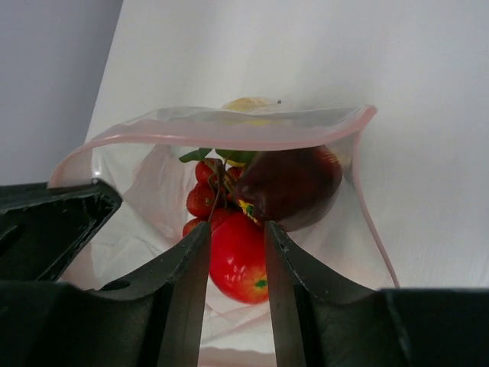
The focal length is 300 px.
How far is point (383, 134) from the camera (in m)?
0.35
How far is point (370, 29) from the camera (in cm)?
37.4
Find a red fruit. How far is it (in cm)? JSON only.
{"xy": [238, 271], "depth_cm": 26.0}
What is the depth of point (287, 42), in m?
0.43
